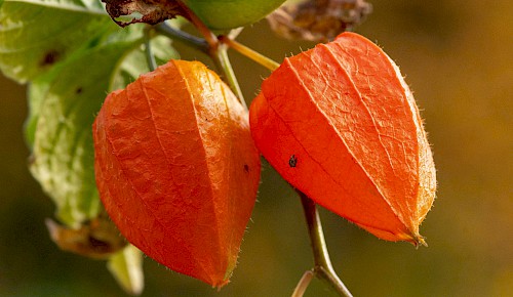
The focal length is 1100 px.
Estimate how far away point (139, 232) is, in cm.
22.1
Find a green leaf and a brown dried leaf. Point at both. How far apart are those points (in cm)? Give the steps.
Green leaf: pixel (73, 126), depth ≈ 30.2 cm
Brown dried leaf: pixel (88, 238), depth ≈ 30.7 cm
Offset in the image plane ≈ 3.1 cm
Depth offset = 30.7 - 30.2 = 0.5 cm
Straight-line distance = sqrt(offset in the image plane^2 + depth offset^2) = sqrt(3.1^2 + 0.5^2) = 3.1 cm
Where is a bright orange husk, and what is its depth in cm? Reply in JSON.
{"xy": [178, 169], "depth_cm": 21.6}
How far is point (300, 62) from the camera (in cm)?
22.5
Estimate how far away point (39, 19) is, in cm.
27.6
